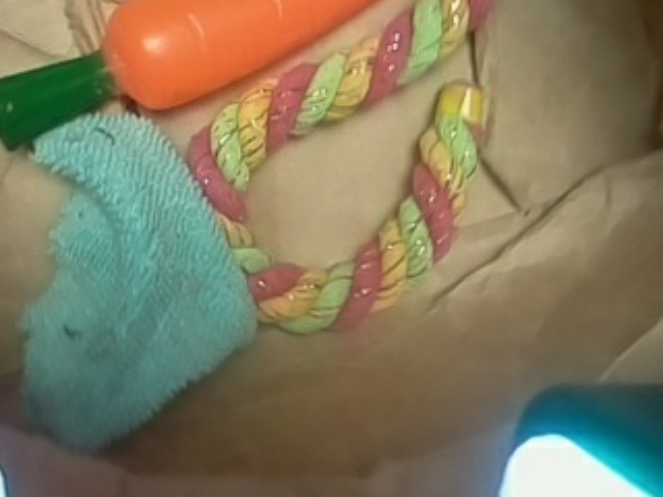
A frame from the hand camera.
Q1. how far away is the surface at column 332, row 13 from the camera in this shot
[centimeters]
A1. Close to 18cm.

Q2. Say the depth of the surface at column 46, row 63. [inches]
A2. It's roughly 7in from the lens.

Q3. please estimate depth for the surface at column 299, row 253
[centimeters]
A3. The camera is 19cm from the surface at column 299, row 253.

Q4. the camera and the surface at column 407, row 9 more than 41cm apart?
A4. no

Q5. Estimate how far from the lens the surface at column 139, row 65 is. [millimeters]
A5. Close to 157mm.

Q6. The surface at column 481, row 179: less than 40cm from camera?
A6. yes

